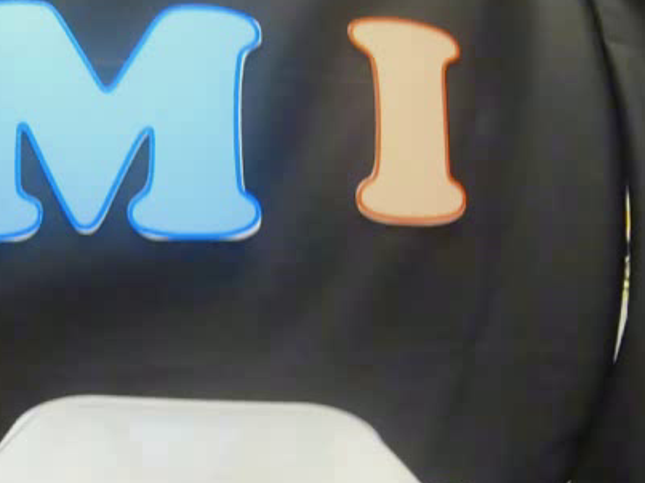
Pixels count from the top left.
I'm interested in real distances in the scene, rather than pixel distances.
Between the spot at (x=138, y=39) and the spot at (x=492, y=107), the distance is 0.463 m.
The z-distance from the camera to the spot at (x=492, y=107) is 0.660 m.
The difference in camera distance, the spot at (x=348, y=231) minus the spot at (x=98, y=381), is 0.104 m.
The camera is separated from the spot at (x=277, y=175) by 0.562 m.
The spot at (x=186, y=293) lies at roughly 0.527 m from the camera.
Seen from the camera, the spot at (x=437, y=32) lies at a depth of 0.633 m.
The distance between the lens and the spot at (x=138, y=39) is 0.497 m.
